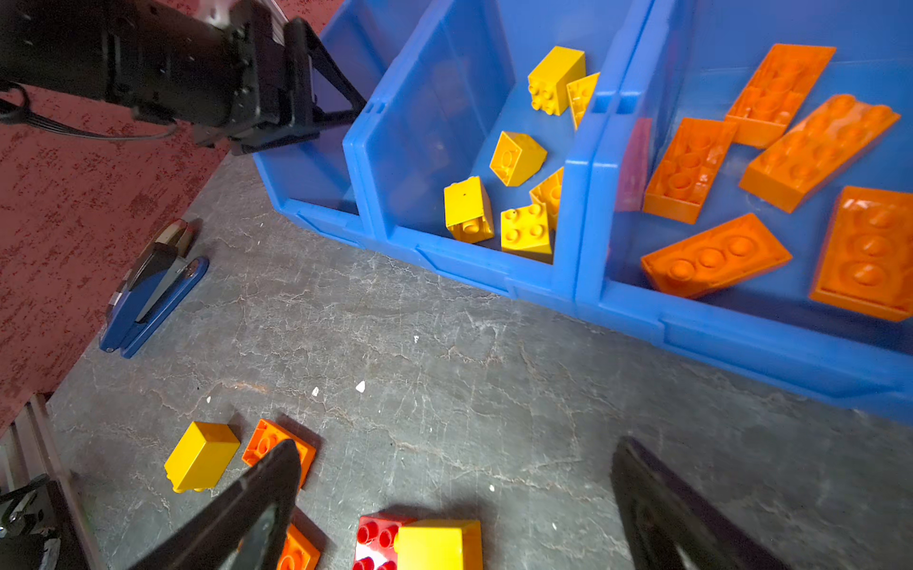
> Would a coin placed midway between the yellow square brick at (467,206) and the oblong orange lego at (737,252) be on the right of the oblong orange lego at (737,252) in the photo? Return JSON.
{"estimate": "no"}
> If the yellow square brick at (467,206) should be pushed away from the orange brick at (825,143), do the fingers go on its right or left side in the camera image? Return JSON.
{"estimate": "right"}
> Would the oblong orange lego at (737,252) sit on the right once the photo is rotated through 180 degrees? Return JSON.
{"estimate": "no"}
